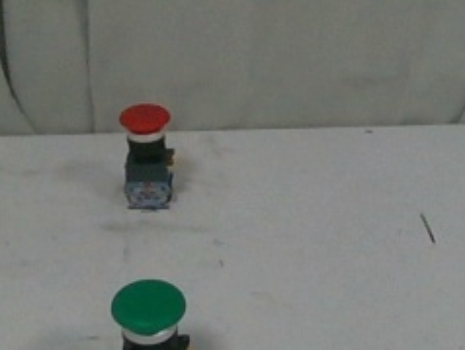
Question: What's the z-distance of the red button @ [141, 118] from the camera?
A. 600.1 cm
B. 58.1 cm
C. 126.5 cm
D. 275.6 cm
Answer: B. 58.1 cm

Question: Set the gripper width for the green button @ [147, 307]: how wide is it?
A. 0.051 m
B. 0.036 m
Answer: B. 0.036 m

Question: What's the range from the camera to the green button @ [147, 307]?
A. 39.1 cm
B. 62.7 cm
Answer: A. 39.1 cm

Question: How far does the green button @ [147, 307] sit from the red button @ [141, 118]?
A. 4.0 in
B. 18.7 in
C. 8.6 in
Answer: C. 8.6 in

